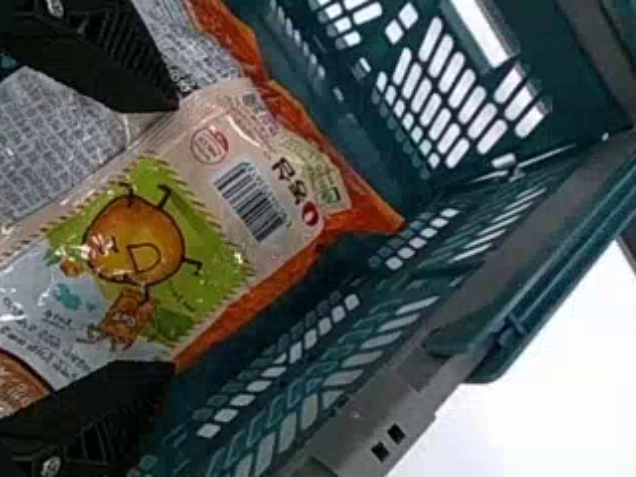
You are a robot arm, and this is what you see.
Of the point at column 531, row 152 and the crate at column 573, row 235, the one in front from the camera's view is the crate at column 573, row 235.
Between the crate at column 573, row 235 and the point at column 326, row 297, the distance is 14.7 centimetres.
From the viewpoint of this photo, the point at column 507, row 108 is 18.9 centimetres away.
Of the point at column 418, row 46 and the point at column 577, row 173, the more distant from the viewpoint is the point at column 418, row 46.
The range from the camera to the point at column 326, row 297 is 24.4 centimetres.
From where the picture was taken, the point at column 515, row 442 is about 29.3 centimetres away.
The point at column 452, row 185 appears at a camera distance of 25.1 centimetres.
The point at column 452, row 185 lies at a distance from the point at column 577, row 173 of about 10.2 centimetres.
